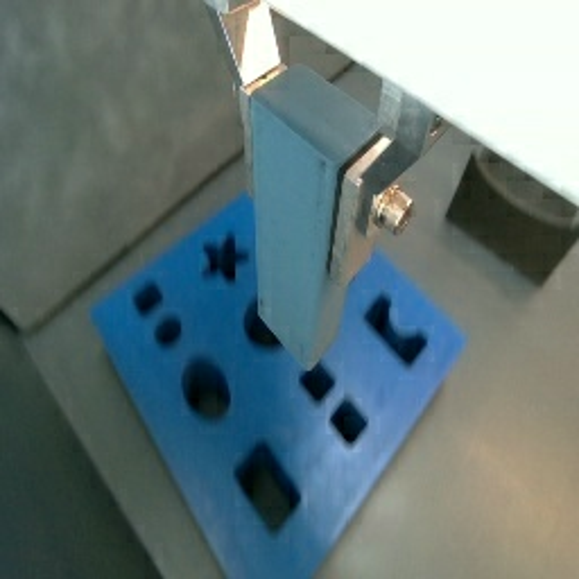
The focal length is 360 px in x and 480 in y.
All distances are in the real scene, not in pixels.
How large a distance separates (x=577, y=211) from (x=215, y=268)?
1.390 feet

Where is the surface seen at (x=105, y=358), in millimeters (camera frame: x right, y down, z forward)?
(-166, 47, 329)

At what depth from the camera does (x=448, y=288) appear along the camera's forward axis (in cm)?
38.5

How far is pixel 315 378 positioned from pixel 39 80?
0.33 meters

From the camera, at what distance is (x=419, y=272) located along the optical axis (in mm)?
393

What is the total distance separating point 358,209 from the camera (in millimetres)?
115

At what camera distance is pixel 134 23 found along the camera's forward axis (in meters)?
0.38

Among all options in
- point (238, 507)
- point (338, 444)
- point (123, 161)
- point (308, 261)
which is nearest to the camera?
point (308, 261)

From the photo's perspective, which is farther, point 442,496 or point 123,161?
point 123,161

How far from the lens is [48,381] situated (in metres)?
0.32

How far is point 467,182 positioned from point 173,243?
334 millimetres

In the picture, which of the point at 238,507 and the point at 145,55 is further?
the point at 145,55

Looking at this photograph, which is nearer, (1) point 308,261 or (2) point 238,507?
(1) point 308,261

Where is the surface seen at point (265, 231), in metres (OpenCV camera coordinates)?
(-0.007, -0.020, 0.155)

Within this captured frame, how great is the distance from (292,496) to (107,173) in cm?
30.4

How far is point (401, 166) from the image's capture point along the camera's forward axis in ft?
0.37

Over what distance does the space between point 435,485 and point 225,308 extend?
0.21 m

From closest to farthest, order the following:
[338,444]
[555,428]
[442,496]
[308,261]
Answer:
[308,261]
[338,444]
[442,496]
[555,428]

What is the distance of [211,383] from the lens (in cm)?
30.5

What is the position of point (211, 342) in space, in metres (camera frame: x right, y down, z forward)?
(-0.057, 0.031, 0.286)

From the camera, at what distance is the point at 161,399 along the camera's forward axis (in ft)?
0.86

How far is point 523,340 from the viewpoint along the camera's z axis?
35.8 cm

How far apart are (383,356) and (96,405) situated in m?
0.25
